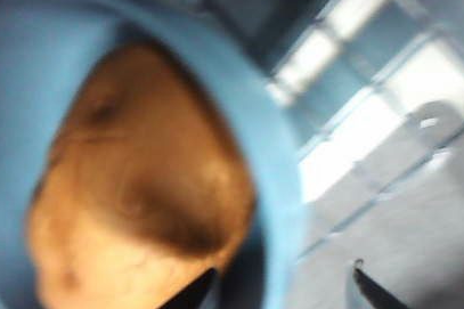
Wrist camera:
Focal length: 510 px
Query: Relative to the potato at [138, 200], is the gripper positioned on the left or the right in this image?
Result: right
Query: Going by the photo, to move the potato at [138, 200] to where the blue bowl at [257, 125] is, would you go right or left?
Result: right
